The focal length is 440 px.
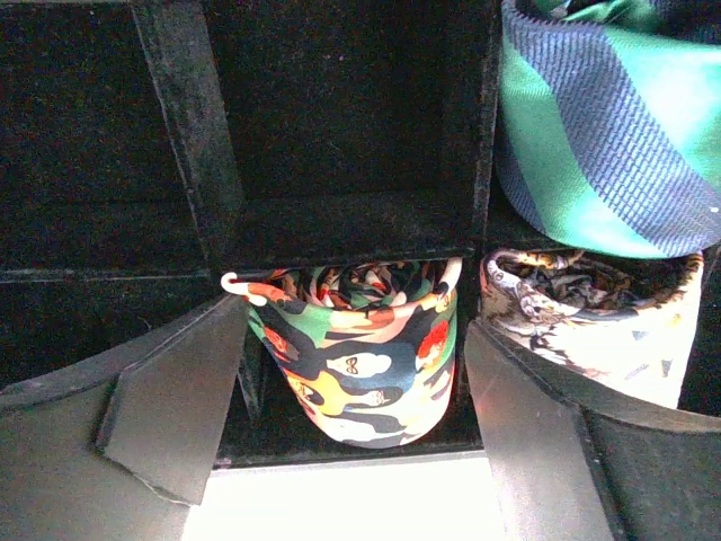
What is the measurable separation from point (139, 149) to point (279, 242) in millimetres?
76

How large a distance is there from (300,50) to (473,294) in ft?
0.356

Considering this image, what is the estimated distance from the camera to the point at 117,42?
0.512 ft

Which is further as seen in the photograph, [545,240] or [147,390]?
[545,240]

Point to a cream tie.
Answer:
(598,327)

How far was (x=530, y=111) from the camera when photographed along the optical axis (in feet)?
0.408

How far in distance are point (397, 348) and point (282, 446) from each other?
0.230 ft

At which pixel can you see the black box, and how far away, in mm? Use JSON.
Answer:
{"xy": [192, 147], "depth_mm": 125}

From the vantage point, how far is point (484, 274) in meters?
0.141

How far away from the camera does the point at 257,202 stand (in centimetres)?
18.5

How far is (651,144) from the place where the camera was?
10.8cm

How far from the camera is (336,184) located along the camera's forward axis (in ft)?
0.611

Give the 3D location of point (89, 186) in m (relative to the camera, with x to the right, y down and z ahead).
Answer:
(-0.114, -0.037, 0.182)

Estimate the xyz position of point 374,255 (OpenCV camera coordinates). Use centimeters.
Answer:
(0.4, -0.7, 14.5)

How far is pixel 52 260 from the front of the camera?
147 millimetres

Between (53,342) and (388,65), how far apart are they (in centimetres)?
17.6

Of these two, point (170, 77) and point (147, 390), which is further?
point (170, 77)

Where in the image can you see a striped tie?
(610, 135)

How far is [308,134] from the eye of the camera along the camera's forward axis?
0.576 feet

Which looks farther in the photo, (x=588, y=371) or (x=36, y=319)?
(x=36, y=319)
